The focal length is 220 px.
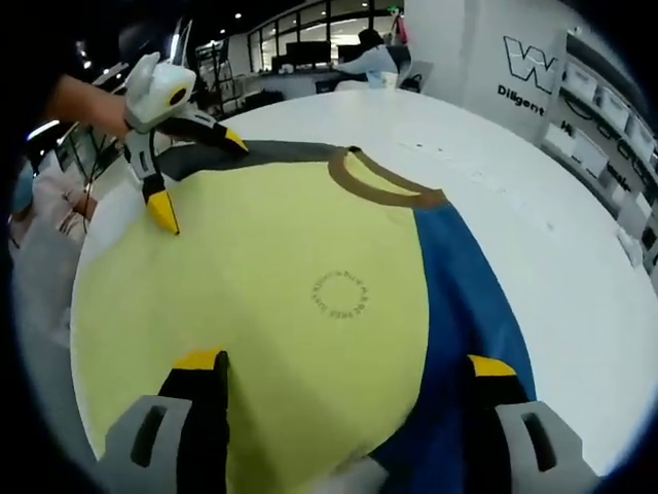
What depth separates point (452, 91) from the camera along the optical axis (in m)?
1.53

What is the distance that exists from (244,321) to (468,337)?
0.467 feet

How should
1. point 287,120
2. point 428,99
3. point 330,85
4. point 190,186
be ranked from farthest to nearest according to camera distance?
1. point 330,85
2. point 428,99
3. point 287,120
4. point 190,186

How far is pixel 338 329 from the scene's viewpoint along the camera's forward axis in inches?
4.77

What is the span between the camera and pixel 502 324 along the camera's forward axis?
4.60 inches

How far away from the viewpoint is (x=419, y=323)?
0.12 metres

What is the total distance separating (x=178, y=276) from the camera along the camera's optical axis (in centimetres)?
14.4

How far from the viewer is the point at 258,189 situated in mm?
205

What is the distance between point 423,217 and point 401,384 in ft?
0.44

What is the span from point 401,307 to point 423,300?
17 mm

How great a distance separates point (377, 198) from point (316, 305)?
115 mm

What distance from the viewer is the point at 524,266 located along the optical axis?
15.1cm

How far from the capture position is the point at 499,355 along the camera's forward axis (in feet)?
0.34

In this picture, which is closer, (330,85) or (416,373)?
(416,373)

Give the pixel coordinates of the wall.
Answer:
[514, 62]

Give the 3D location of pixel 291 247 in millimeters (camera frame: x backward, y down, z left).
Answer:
(-158, -7, 36)

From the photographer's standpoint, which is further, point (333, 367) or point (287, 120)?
point (287, 120)

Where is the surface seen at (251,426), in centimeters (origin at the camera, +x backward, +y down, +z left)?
(-8.4, 9.2, 4.8)
